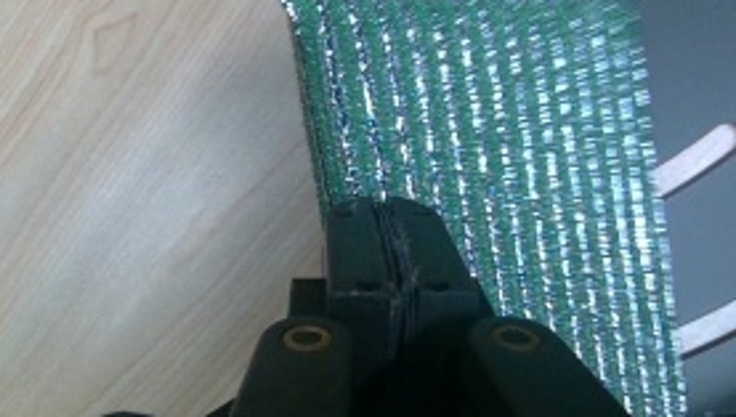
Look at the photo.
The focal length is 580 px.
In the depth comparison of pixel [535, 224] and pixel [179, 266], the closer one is pixel [535, 224].
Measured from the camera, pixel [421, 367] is 8 centimetres away.
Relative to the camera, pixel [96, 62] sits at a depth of 17 centimetres.
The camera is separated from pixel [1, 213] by 17 centimetres.
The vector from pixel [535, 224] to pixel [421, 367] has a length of 6 centimetres.
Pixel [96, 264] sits 17 centimetres from the camera.
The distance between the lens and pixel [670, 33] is 16 centimetres.
